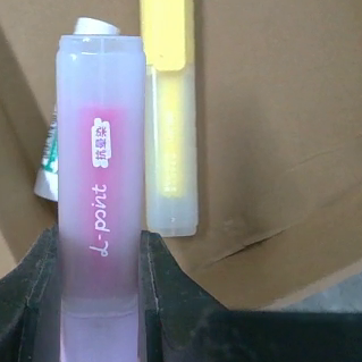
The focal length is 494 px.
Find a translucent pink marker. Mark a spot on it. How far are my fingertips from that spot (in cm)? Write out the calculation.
Where the fingertips would meet: pixel (107, 243), depth: about 14.9 cm
Translucent pink marker: pixel (100, 156), depth: about 12.8 cm
Ahead = object depth - fingertip depth = 12.8 - 14.9 = -2.1 cm
Right of the fingertips: about -0.1 cm
Down from the fingertips: about -2.5 cm
Distance = sqrt(ahead^2 + right^2 + down^2) = sqrt((-2.1)^2 + (-0.1)^2 + (-2.5)^2) = 3.3 cm
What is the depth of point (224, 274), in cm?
21.9
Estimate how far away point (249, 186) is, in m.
0.232
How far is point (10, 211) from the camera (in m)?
0.194
